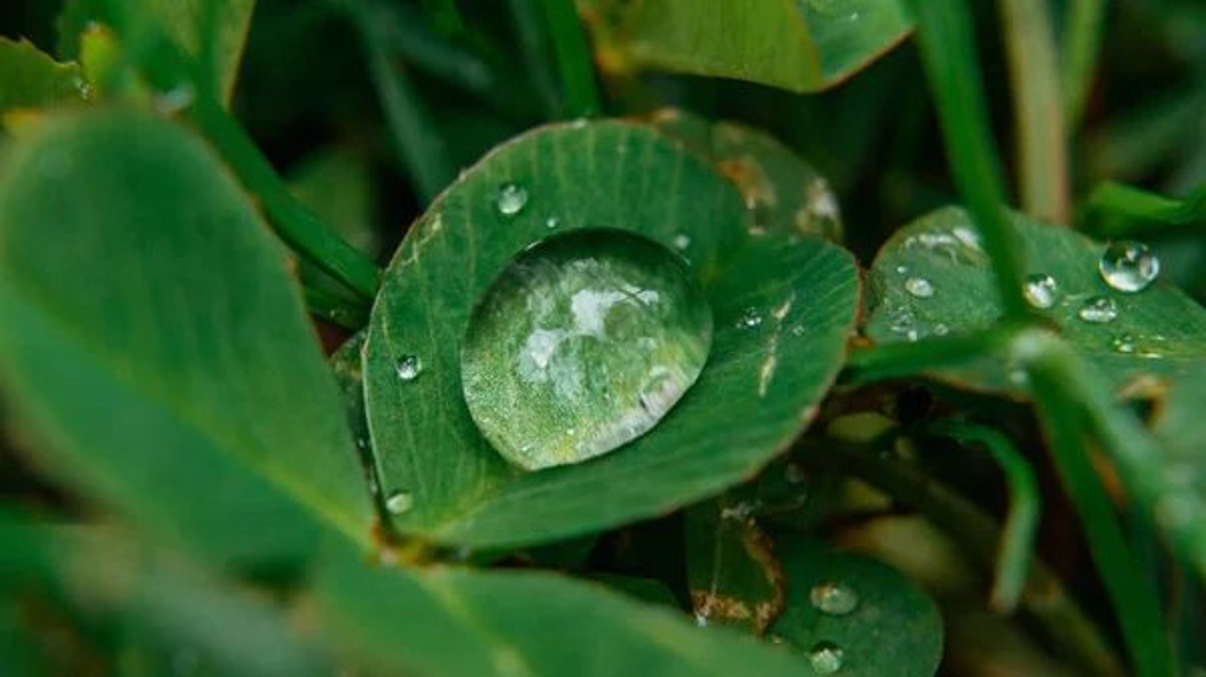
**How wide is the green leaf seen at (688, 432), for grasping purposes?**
approx. 0.5 in

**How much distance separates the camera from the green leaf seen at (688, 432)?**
approx. 1.7 in

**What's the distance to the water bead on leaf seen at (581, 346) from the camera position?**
approx. 1.8 in

